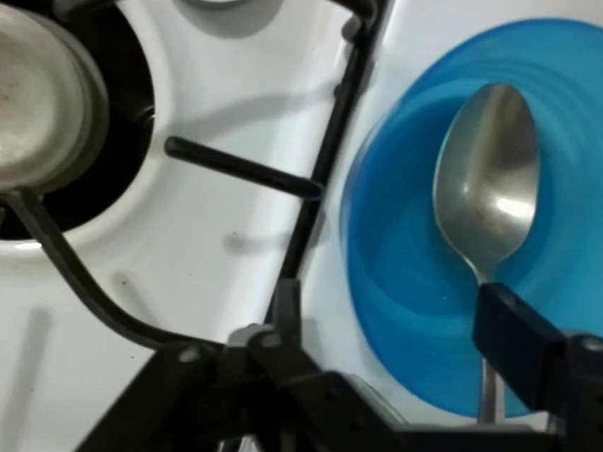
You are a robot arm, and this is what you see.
width of the spoon located at (488, 164): 4 centimeters
camera depth of the bowl located at (595, 270): 20 centimeters
longest side of the spoon located at (488, 164): 7 centimeters
the spoon located at (488, 164) distance to camera: 18 centimeters
